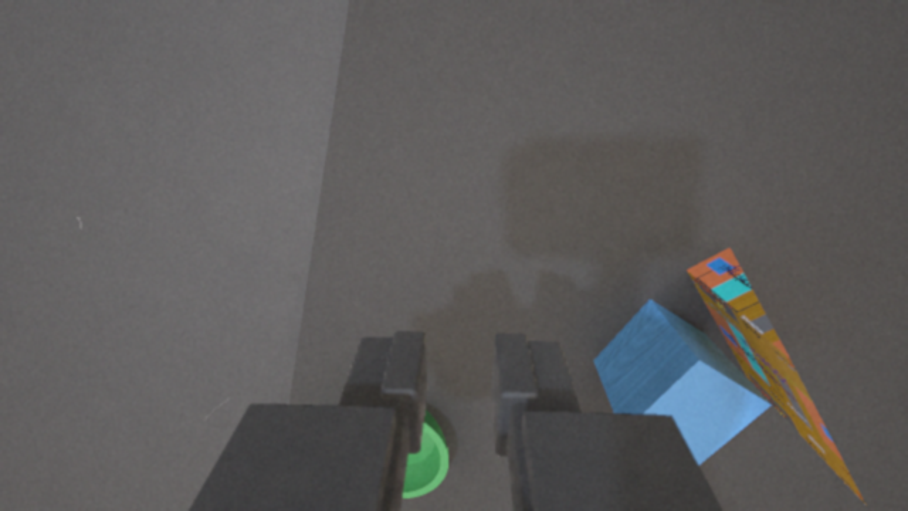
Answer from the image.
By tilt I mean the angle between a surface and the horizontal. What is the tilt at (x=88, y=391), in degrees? 0°
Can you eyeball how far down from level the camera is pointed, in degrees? 69°
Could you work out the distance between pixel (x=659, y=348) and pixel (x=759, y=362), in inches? 1.2 in
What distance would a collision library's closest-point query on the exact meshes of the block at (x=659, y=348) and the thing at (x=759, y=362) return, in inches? 0.2 in
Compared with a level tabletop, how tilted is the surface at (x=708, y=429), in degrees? 0°
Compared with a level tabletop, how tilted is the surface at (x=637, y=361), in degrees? 90°
